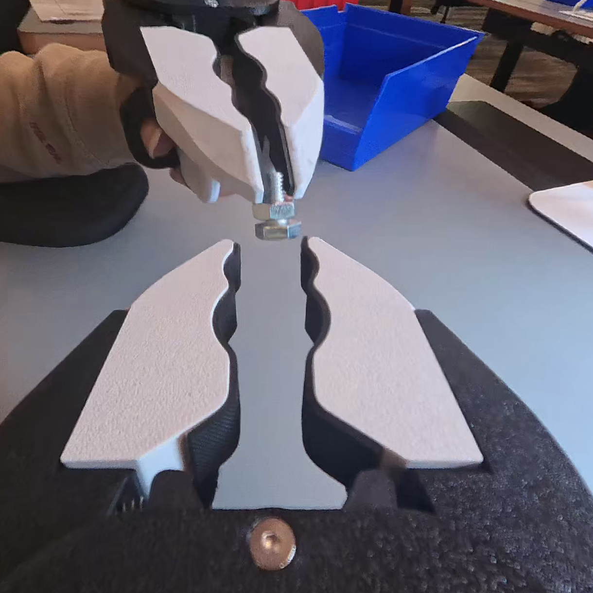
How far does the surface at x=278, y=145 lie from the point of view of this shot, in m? 0.128 m.
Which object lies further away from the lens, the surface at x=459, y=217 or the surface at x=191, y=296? The surface at x=459, y=217.
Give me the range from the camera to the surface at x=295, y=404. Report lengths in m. 0.227 m.
